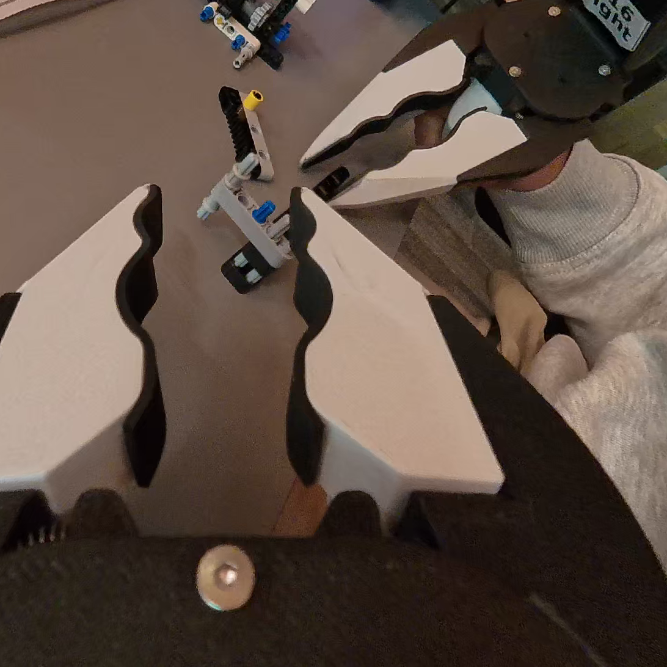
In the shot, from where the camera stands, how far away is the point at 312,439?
7.8cm

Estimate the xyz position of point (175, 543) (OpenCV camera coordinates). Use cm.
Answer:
(-1.8, 2.2, 5.6)

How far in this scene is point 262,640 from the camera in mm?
52

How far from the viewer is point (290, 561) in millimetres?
57

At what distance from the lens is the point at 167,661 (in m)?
0.049

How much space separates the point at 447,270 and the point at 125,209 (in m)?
0.252

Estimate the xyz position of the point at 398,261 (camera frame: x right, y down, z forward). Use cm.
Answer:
(3.4, -4.4, 29.3)

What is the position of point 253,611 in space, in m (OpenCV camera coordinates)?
(-0.009, 0.026, 0.053)

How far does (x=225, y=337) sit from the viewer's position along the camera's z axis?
18.4 cm

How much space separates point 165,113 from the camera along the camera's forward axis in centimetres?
20.2

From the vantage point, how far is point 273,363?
0.196m

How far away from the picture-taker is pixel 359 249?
0.356 feet

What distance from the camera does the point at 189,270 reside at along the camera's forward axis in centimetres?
18.3
